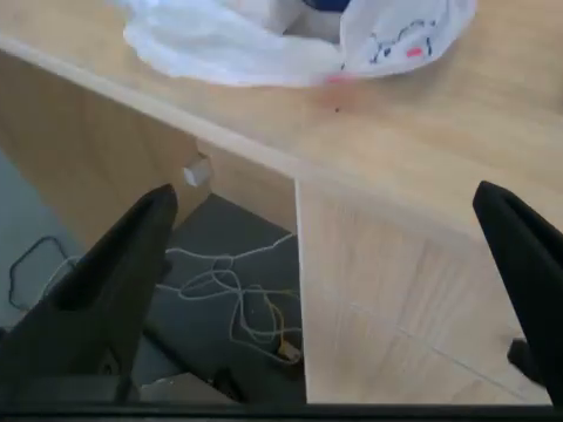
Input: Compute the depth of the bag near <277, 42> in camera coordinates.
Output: 25.0cm.
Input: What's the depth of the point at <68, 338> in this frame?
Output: 7.0cm.
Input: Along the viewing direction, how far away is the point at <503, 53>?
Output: 28.7cm.
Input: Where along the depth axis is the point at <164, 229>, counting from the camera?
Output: 11.5cm.
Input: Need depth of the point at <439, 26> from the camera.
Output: 25.0cm.
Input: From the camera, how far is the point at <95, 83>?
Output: 33.0cm.
